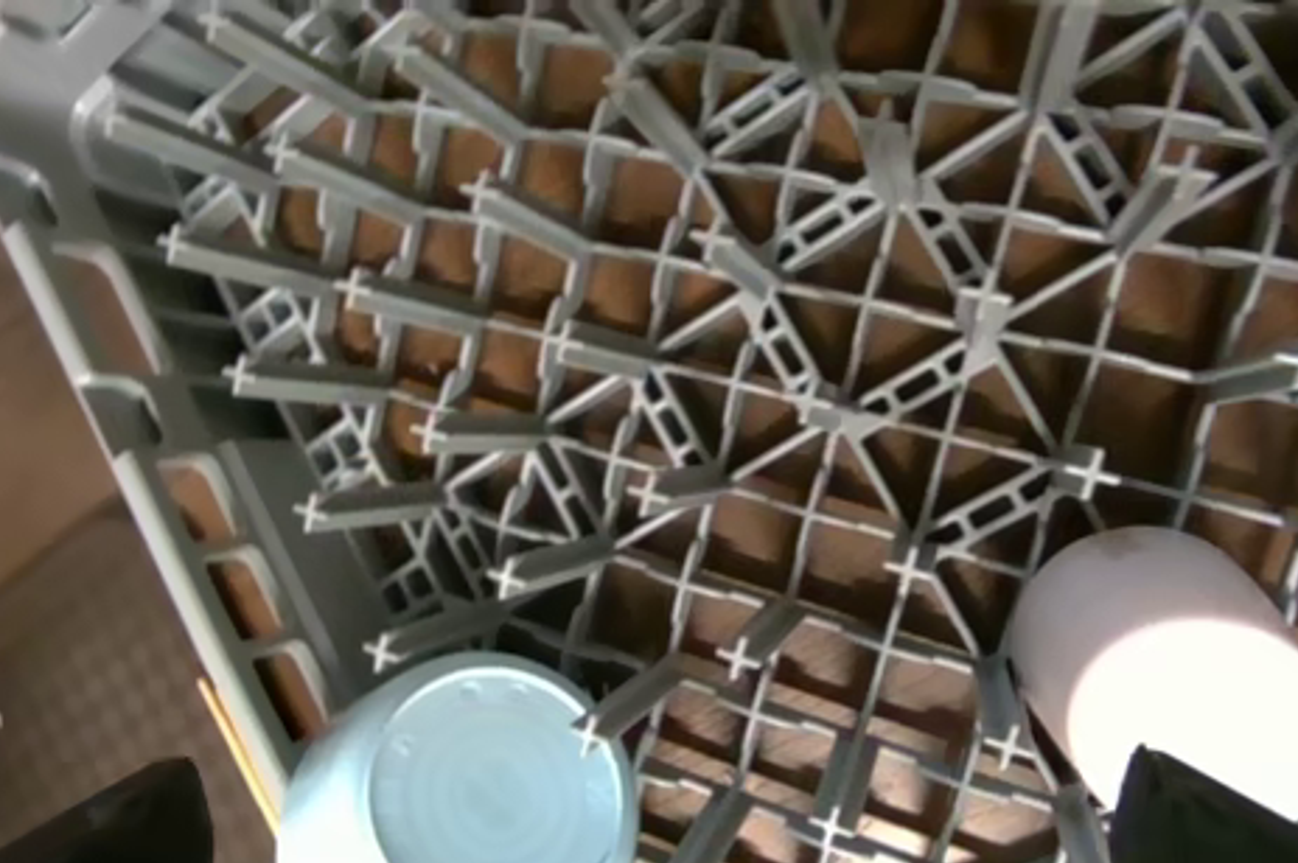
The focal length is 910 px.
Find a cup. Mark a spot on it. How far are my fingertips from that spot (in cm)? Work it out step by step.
Where the fingertips would meet: pixel (667, 833), depth ≈ 9.5 cm
Cup: pixel (1162, 662), depth ≈ 20.9 cm
Forward = object depth - fingertip depth = 20.9 - 9.5 = 11.4 cm
Right of the fingertips ≈ 11.4 cm
Down from the fingertips ≈ 0.3 cm
Distance = √(forward² + right² + down²) = √(11.4² + 11.4² + 0.3²) = 16.1 cm
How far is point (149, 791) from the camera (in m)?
0.080
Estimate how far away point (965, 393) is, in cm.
31.4
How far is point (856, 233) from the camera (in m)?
0.320
